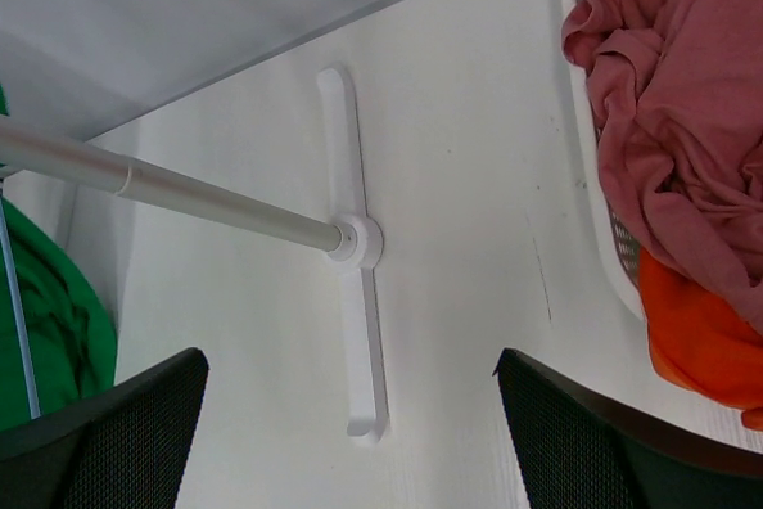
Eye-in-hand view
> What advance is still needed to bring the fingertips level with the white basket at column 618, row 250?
Looking down the gripper's axis, the fingertips are behind the white basket by 13.2 centimeters.
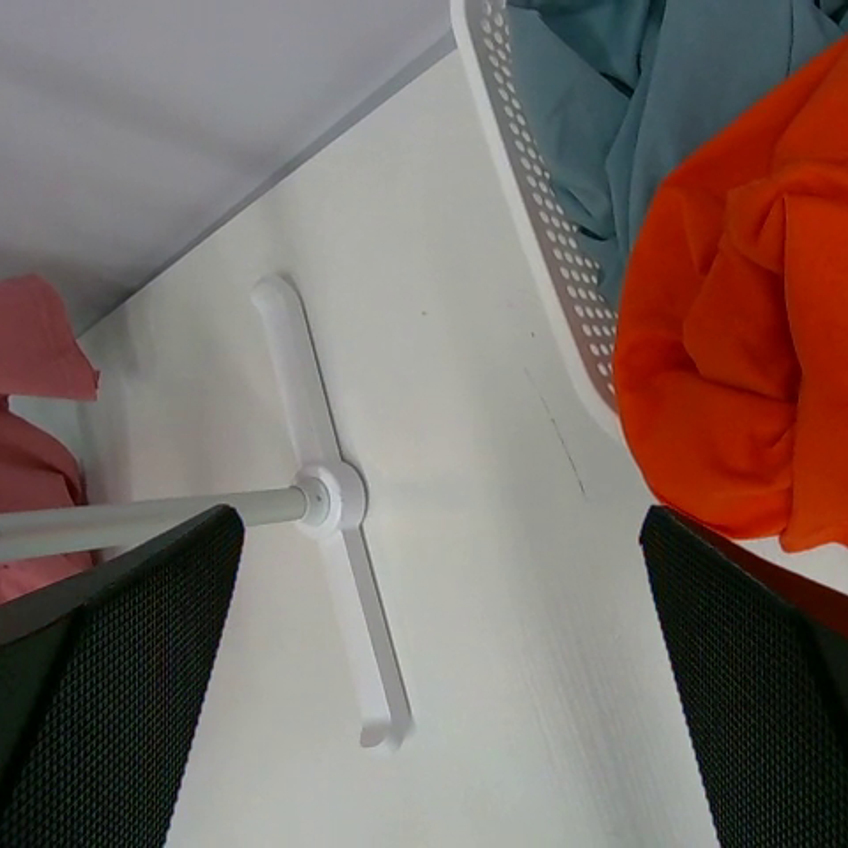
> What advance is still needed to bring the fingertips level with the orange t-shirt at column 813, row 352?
Looking down the gripper's axis, the fingertips are behind the orange t-shirt at column 813, row 352 by 9.9 centimeters.
